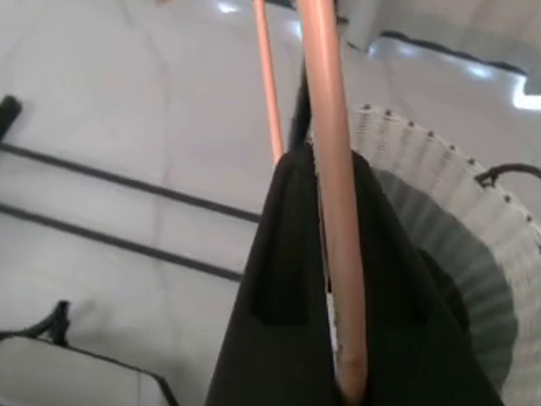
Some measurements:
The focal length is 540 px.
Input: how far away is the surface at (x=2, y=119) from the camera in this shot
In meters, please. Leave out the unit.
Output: 1.240
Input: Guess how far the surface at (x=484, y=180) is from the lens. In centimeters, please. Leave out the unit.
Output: 78.9
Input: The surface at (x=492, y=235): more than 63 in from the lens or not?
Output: Nope
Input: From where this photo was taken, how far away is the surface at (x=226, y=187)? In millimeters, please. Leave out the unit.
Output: 1249
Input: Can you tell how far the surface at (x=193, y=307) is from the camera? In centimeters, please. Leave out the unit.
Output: 112.4
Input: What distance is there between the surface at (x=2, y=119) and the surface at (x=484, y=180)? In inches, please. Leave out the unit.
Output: 41.7
